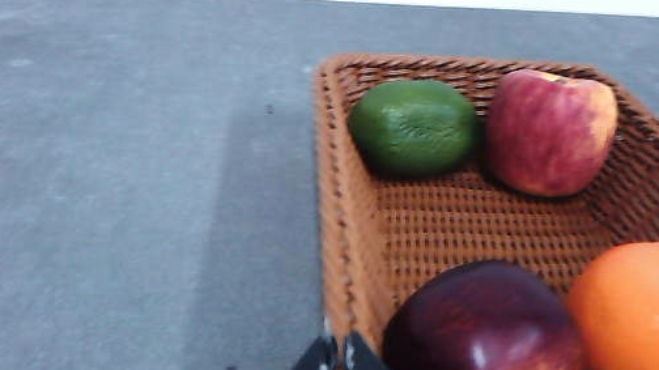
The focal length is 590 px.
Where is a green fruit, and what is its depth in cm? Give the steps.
Location: (415, 127)
Edges: (412, 81), (416, 177)
Span in the image = √((416 − 412)² + (177 − 81)²) = 96 px
True span ≈ 5.6 cm
Distance from the camera = focal length × true span ÷ span in the image = 590 × 5.6 ÷ 96 = 34.4 cm
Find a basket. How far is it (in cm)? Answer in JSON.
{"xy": [348, 209], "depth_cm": 24.4}
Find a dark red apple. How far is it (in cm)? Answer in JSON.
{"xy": [484, 347], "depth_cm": 19.0}
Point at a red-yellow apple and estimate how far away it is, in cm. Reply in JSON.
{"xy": [548, 132], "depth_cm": 32.2}
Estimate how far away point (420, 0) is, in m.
0.71
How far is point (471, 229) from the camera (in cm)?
33.1
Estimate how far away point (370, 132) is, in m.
0.34
